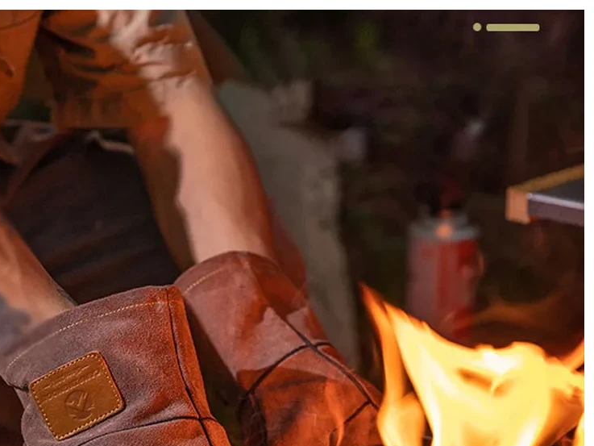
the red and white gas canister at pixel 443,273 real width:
0.07 m
